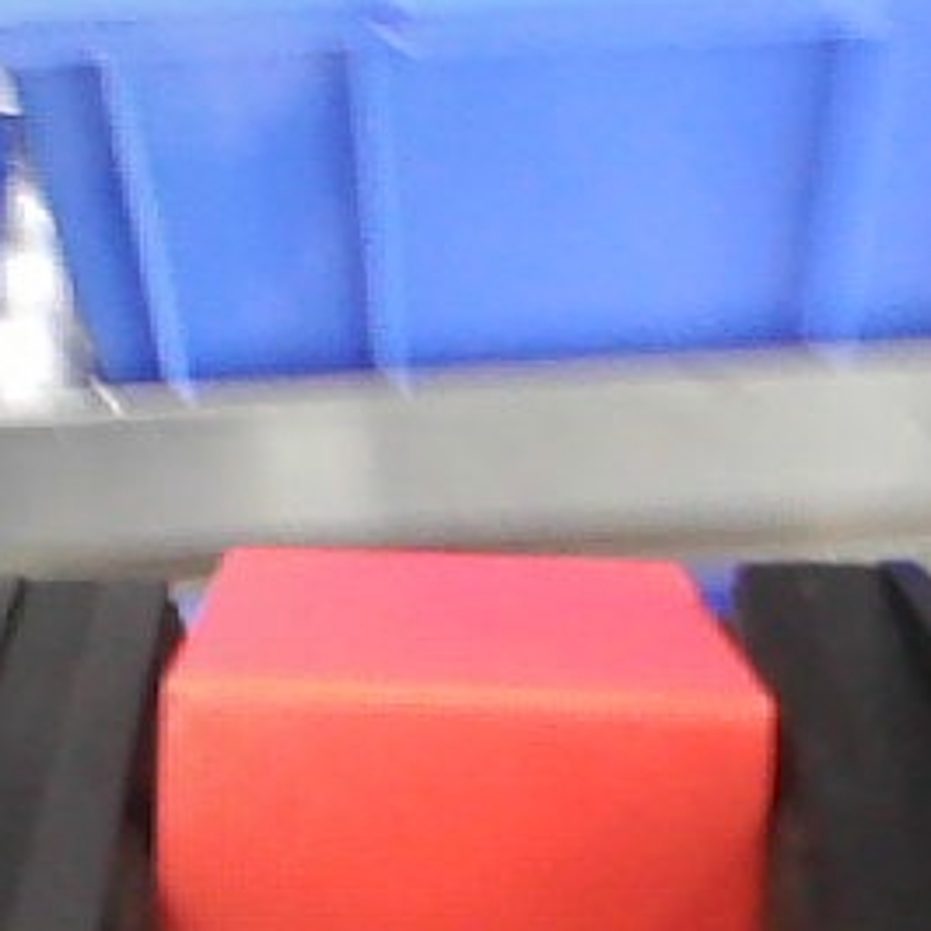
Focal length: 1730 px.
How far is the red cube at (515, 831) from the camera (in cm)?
9.7
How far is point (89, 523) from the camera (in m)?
0.555
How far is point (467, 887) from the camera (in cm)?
9.6
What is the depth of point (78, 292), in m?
0.529
